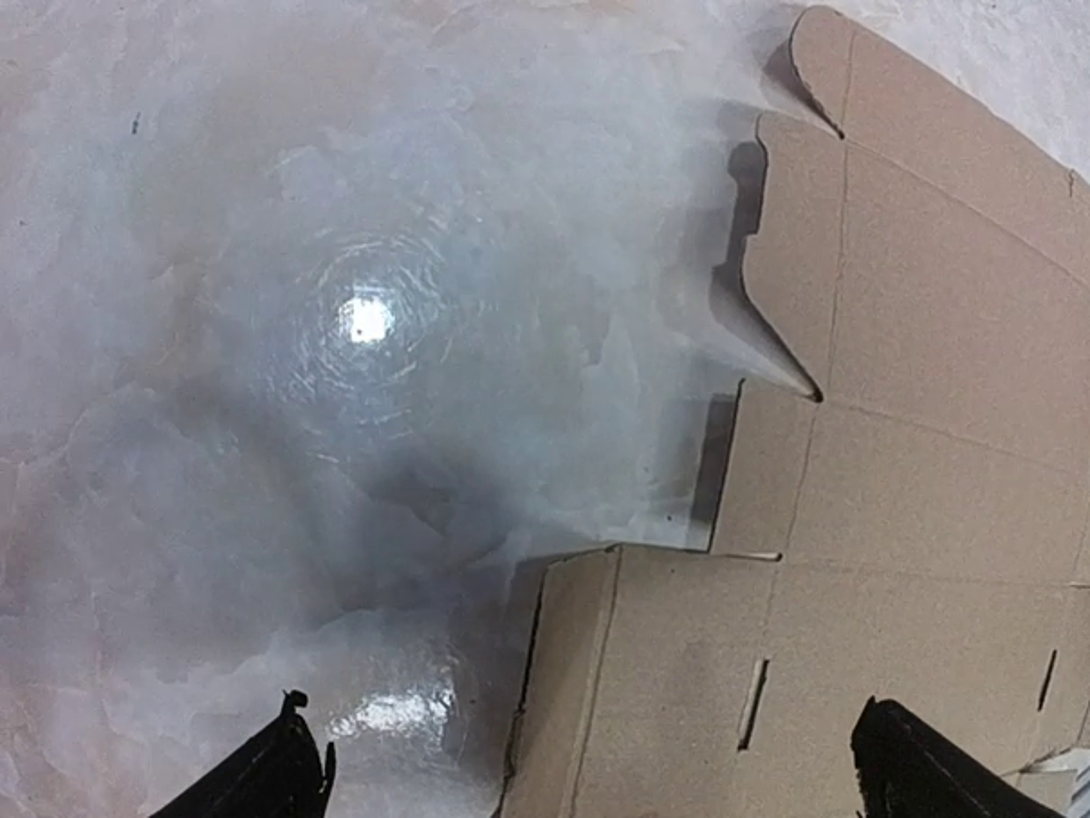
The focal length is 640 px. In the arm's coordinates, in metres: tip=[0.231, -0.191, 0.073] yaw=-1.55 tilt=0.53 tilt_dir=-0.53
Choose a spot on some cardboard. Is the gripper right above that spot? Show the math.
Cardboard: pixel (921, 546)
Where the gripper would land: (507, 631)
Gap right in the image ≈ 0.143 m
Gap up in the image ≈ 0.009 m
Image right, in the arm's axes = (cos(yaw), sin(yaw)) = (cos(-1.55), sin(-1.55)) = (0.021, -1.000)
Image up, in the arm's axes = (-sin(yaw), cos(yaw)) = (1.000, 0.021)
Move = gap right × image right + gap up × image up = 0.143 × (0.021, -1.000) + 0.009 × (1.000, 0.021) = (0.012, -0.143) m
Target = tip + move = (0.231, -0.191) + (0.012, -0.143) = (0.243, -0.334) m
Length of the move = √(0.012² + (-0.143)²) = 0.144 m
Lined up (within 0.02 m)? 0.144 ≥ 0.02, so no
